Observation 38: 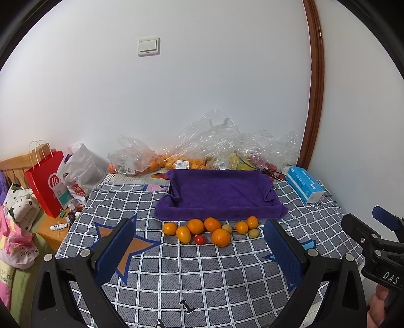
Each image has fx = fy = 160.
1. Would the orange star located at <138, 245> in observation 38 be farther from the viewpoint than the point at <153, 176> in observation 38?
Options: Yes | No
No
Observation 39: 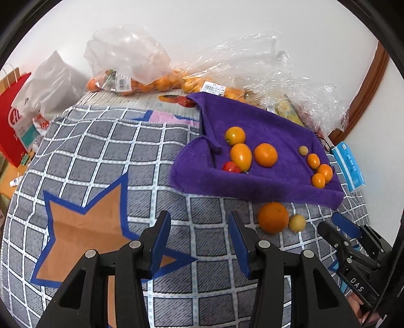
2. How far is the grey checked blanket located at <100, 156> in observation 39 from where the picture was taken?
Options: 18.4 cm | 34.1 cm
18.4 cm
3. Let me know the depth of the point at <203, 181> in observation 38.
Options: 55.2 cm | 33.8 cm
55.2 cm
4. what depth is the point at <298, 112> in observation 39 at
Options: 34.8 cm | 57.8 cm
34.8 cm
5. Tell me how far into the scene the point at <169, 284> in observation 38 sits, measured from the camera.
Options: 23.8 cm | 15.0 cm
23.8 cm
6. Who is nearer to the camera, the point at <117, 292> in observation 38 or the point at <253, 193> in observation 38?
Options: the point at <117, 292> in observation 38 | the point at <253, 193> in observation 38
the point at <117, 292> in observation 38
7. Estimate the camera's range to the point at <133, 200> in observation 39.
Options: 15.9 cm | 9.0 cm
15.9 cm
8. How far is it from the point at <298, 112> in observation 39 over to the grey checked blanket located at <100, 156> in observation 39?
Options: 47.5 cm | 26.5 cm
47.5 cm
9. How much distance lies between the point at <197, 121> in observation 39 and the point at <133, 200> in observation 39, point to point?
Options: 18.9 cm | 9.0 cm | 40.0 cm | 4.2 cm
18.9 cm
